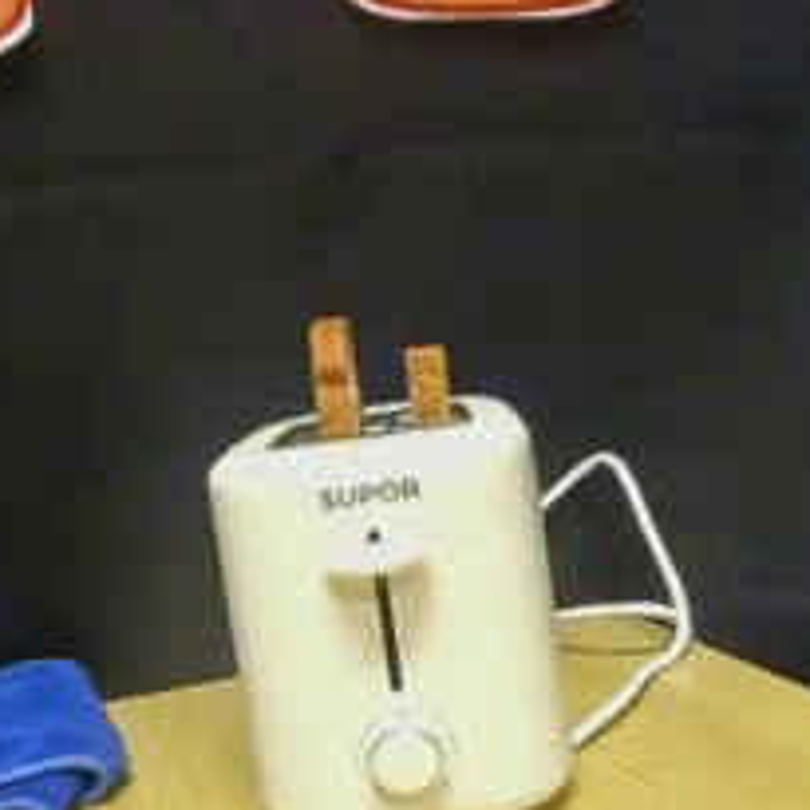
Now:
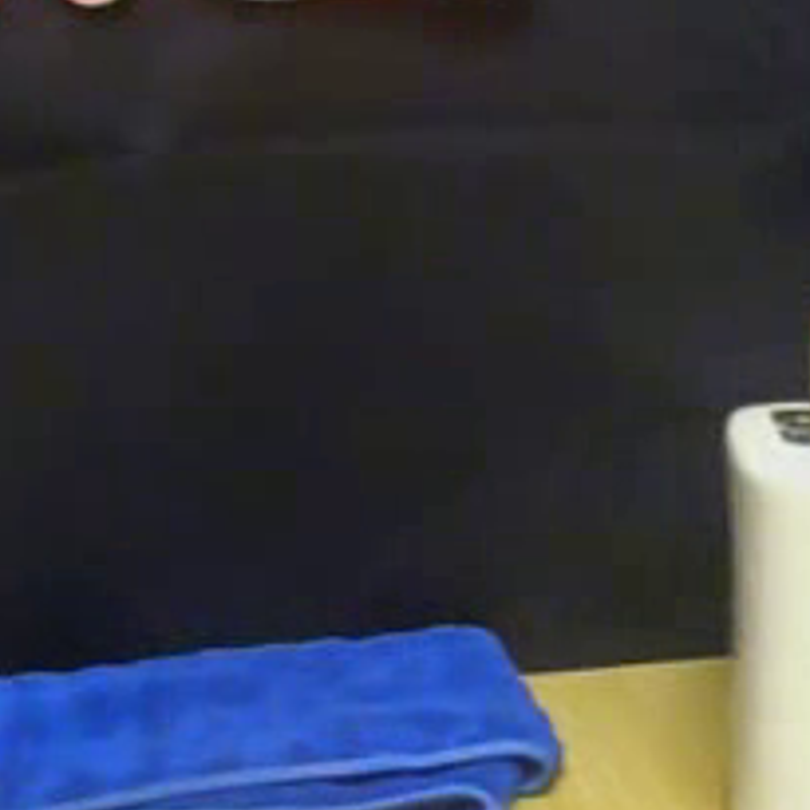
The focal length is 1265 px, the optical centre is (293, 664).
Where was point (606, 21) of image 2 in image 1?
[121, 76]
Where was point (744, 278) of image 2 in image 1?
[265, 303]
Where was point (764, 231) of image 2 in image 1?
[287, 256]
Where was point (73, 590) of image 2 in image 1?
out of view
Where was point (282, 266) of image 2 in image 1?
out of view
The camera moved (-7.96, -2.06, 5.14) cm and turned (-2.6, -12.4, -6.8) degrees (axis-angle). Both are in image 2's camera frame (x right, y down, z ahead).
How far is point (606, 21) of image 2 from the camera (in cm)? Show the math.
In image 1: (121, 76)
Lens distortion: too large to triangulate
Depth by eye ~ 54.7 cm
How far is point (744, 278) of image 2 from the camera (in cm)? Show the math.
In image 1: (265, 303)
Lens distortion: too large to triangulate
Depth by eye ~ 60.4 cm
